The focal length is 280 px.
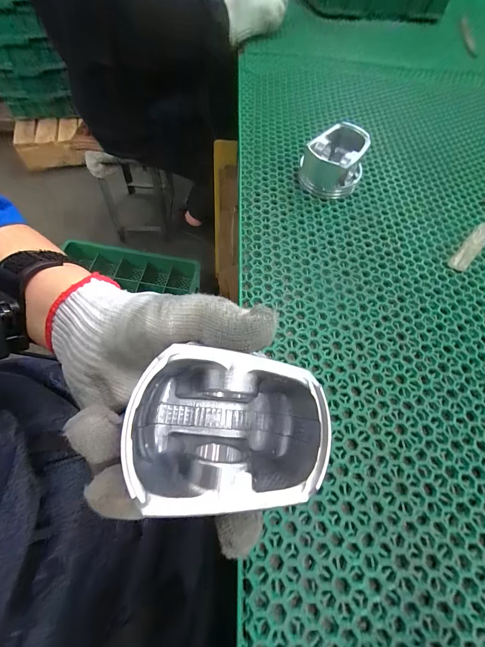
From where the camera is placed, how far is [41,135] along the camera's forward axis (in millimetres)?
1139

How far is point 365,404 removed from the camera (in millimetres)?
232

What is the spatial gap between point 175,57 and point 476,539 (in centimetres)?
81.4

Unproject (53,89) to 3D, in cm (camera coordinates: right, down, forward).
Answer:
(-75.7, -93.4, 111.4)

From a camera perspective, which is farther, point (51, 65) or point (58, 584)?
point (51, 65)

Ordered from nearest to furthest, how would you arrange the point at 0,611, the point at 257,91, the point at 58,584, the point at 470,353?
1. the point at 0,611
2. the point at 58,584
3. the point at 470,353
4. the point at 257,91

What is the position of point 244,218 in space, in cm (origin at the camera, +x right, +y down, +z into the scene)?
(0.3, -12.2, 32.3)

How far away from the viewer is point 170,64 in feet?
1.86

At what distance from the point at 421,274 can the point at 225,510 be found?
0.995 feet

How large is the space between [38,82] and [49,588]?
5.187 ft

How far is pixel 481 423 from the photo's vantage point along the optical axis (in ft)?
0.75

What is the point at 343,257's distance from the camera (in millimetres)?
304

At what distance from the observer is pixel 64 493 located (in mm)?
237

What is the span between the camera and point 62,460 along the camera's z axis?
250mm

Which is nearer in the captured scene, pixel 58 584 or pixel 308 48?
pixel 58 584

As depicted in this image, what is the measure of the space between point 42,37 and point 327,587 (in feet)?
5.08

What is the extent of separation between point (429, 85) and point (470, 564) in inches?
28.51

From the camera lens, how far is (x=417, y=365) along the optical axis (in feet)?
0.82

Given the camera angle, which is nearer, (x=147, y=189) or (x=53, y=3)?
(x=53, y=3)

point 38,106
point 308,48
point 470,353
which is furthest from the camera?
point 38,106

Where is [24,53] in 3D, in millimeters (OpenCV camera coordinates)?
(-775, -959, 989)

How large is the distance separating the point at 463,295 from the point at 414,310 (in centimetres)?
5.9

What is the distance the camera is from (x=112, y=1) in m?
0.44
